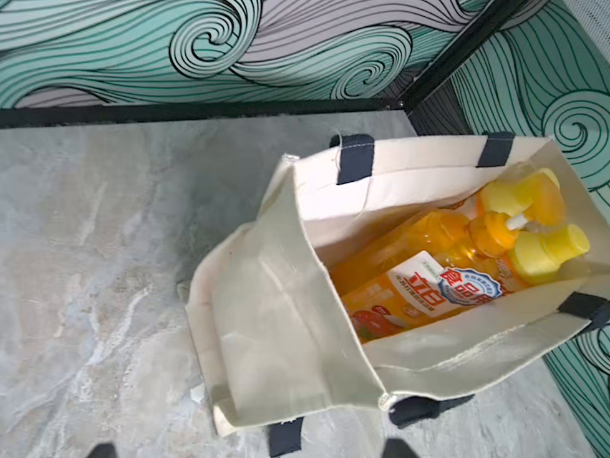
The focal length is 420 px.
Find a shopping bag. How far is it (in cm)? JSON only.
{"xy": [274, 327], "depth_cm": 30.3}
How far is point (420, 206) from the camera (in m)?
0.408
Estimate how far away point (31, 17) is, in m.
0.411
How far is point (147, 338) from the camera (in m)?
0.422
